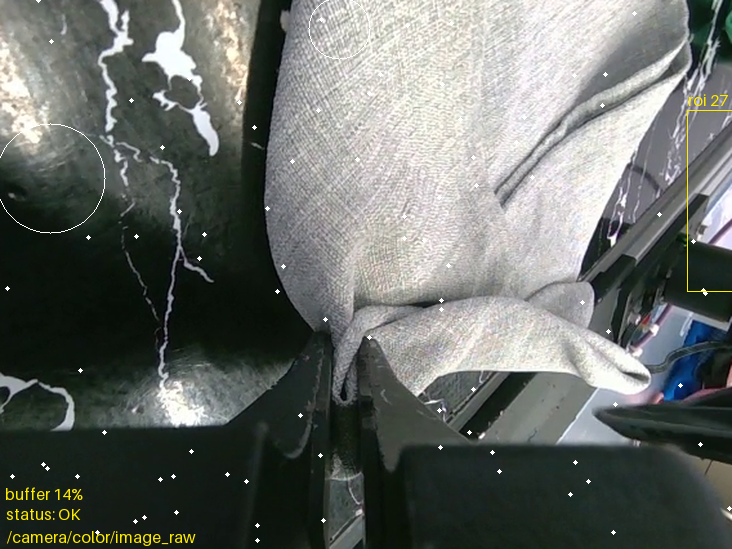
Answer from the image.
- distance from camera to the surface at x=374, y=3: 12.6 cm.
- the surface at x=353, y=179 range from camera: 13.7 cm.
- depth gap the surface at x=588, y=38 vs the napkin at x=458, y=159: 4.4 cm.
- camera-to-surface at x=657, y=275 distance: 45.4 cm.
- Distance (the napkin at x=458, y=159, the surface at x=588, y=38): 10.1 cm.
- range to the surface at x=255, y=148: 12.2 cm.
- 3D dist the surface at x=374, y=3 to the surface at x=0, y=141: 9.0 cm.
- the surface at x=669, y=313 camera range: 60.2 cm.
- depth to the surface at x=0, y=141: 8.5 cm.
